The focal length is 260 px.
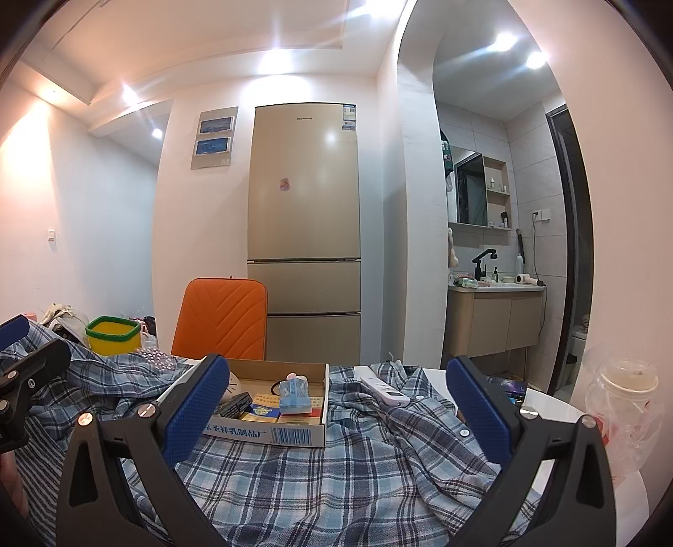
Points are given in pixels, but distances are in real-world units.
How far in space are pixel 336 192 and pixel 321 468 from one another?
3.598 feet

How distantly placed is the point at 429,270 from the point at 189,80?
2347mm

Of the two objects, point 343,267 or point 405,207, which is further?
point 405,207

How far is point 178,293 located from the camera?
1.614m

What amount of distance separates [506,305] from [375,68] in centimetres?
193.5

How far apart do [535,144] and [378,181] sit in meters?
1.402

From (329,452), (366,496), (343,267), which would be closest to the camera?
(366,496)

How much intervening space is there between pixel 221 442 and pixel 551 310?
2.049 metres

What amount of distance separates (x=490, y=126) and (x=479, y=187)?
72.0 cm

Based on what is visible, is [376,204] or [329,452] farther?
[376,204]

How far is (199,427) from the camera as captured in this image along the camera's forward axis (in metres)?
0.072

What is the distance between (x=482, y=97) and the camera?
4.810ft

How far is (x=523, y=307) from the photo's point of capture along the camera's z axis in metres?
1.328

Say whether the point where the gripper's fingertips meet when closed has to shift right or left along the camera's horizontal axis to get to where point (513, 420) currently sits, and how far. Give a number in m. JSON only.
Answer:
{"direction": "right", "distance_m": 0.053}

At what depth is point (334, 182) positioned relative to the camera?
3.736 feet

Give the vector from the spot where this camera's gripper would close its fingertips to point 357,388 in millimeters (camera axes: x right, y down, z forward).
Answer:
(36, 145, 283)

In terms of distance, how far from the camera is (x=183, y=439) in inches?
2.41

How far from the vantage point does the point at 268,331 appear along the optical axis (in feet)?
3.805

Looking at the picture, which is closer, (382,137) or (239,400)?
(239,400)

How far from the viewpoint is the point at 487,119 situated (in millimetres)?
1683

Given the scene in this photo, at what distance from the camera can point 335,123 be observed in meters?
1.116

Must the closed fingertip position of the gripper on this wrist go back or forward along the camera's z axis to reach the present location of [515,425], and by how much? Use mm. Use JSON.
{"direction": "back", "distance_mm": 75}

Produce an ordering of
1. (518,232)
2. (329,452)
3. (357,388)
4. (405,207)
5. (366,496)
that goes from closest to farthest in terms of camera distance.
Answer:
(366,496) < (329,452) < (357,388) < (405,207) < (518,232)

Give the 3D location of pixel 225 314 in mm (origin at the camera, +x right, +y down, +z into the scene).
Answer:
(-333, 101, 729)

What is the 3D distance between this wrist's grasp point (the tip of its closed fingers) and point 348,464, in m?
0.208

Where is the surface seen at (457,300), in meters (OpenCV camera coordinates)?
(0.685, 0.108, 1.337)

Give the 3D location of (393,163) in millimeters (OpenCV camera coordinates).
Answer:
(348, -708, 1421)
